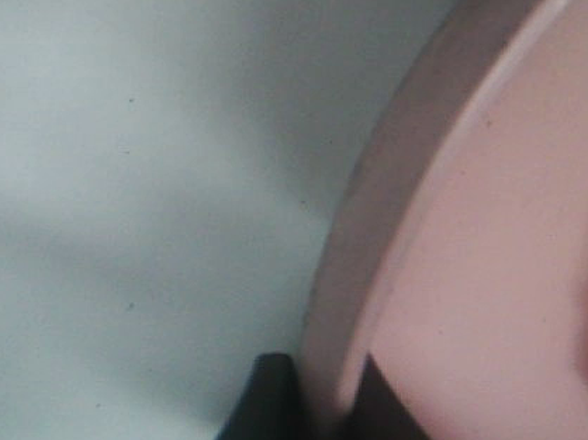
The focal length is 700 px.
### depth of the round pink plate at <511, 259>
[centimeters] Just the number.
13.9

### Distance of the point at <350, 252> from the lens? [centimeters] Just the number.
9.7

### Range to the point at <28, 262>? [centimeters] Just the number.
22.1

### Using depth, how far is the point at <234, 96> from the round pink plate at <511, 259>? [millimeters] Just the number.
124

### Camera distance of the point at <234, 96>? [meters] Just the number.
0.234

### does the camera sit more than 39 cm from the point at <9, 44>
no

